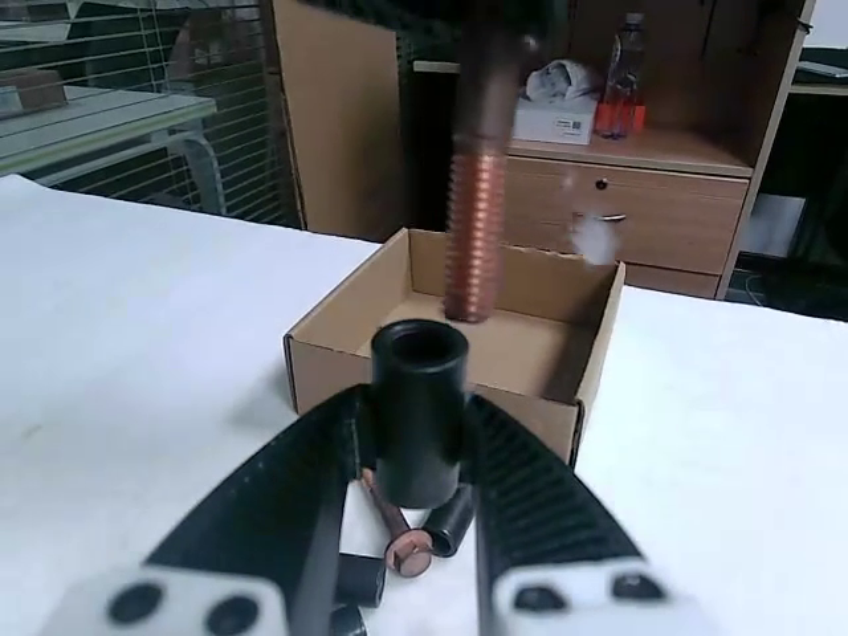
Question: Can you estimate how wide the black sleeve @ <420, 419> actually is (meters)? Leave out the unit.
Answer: 0.020

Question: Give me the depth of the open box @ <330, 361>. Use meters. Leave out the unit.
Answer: 0.303

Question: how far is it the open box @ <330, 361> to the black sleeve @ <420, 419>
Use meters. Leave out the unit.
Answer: 0.189

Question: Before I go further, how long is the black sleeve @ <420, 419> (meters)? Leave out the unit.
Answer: 0.042

